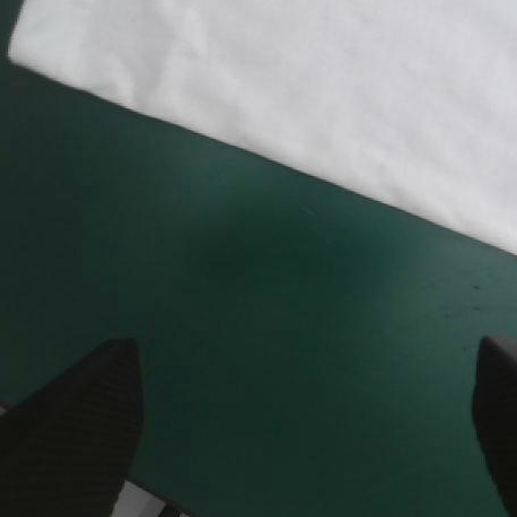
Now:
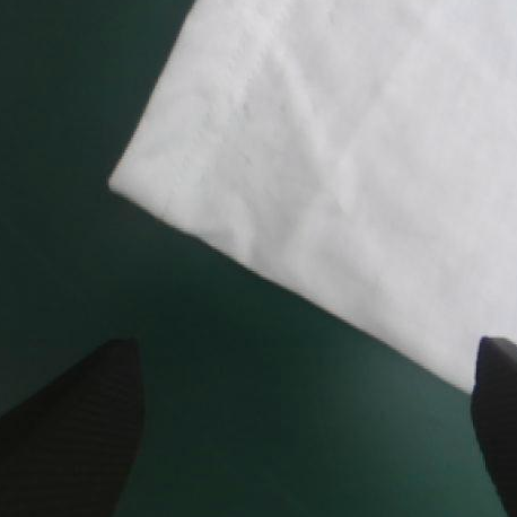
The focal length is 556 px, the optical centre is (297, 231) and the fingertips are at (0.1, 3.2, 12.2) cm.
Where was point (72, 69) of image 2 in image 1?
out of view
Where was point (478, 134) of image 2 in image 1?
out of view
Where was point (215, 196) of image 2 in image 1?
[95, 58]
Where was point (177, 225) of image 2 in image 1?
[70, 83]
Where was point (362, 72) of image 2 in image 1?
out of view
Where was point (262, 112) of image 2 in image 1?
out of view
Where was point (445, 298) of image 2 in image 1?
[292, 109]
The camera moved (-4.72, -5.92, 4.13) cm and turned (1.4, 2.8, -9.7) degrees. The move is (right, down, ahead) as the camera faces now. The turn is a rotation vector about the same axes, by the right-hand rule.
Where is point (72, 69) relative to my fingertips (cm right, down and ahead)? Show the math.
Same point in image 1: out of view, so can't triangulate
Depth by eye ~ 15.0 cm
Right of the camera = (x - centre x) * depth / focal length = (72 - 297) * 15.0 / 556 = -6.1 cm
Down from the camera = (y - centre y) * depth / focal length = (69 - 231) * 15.0 / 556 = -4.4 cm
From the fingertips = (right, down, depth) - fingertips = (-6.1, -4.4, 15.0) - (0.1, 3.2, 12.2) = (-6.2, -7.6, 2.8) cm
Between the fingers? no
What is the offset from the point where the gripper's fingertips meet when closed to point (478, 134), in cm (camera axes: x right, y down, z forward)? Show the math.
Same point in image 1: out of view, so can't triangulate
Depth by eye ~ 15.7 cm
Right of the camera = (x - centre x) * depth / focal length = (478 - 297) * 15.7 / 556 = 5.1 cm
Down from the camera = (y - centre y) * depth / focal length = (134 - 231) * 15.7 / 556 = -2.7 cm
From the fingertips = (right, down, depth) - fingertips = (5.1, -2.7, 15.7) - (0.1, 3.2, 12.2) = (5.0, -5.9, 3.5) cm
Between the fingers? no
